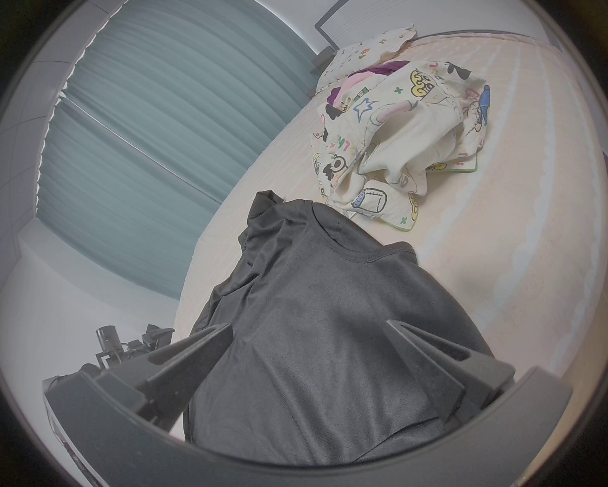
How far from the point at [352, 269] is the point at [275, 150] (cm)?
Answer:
83.6 centimeters.
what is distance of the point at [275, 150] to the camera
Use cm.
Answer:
78.6 centimeters.
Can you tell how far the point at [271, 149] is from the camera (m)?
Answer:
0.870 meters.
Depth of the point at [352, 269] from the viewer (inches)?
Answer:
6.4 inches.
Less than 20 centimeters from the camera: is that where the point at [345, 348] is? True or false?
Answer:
True.
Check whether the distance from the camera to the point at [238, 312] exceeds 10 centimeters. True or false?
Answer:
True.
